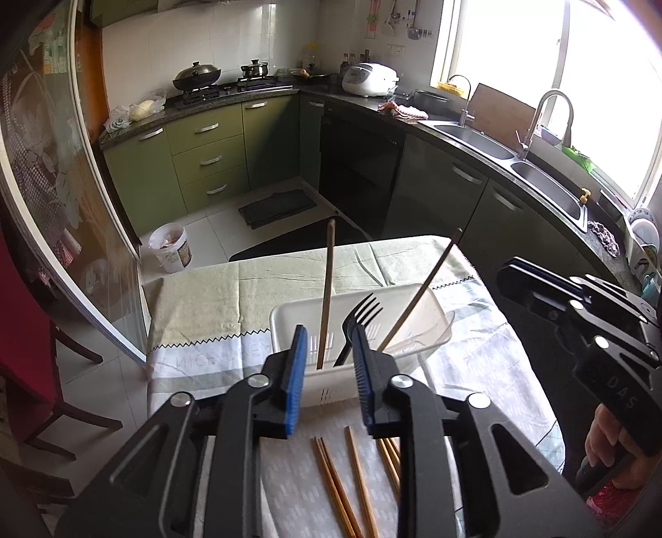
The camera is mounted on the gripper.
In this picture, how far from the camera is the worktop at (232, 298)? 38.9 cm.
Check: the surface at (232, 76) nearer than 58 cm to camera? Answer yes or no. No.
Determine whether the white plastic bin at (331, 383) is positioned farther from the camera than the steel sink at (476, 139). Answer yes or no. No.
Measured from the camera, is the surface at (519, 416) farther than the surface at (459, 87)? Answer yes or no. No.
